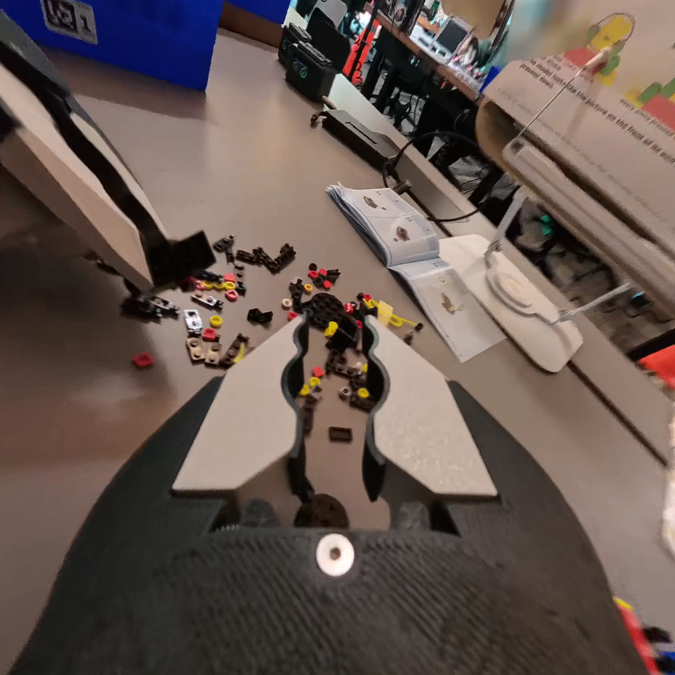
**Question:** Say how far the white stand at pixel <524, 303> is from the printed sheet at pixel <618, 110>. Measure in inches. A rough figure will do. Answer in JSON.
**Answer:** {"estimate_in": 8}

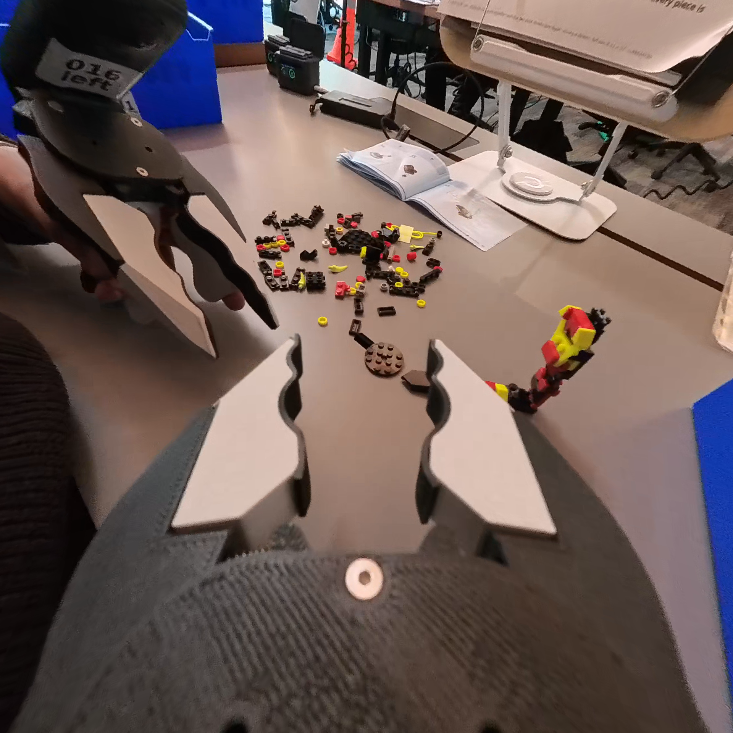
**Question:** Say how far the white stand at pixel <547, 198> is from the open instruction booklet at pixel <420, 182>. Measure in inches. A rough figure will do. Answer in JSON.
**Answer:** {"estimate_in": 7}

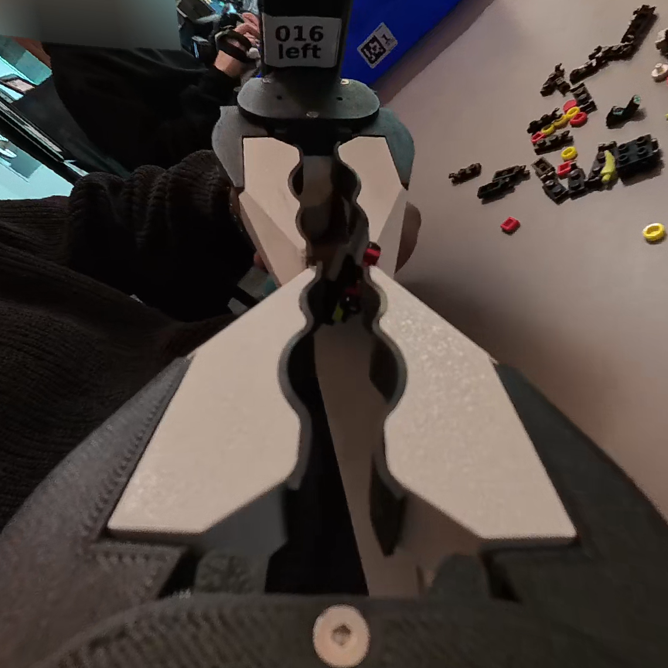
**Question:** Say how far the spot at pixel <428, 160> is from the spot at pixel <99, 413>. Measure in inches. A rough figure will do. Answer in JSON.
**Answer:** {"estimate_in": 12}

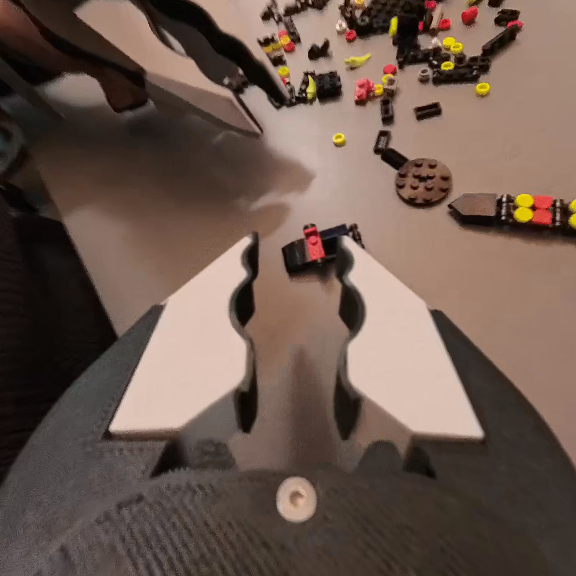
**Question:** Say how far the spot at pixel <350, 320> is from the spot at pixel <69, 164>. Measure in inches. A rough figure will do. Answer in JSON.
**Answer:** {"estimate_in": 11}

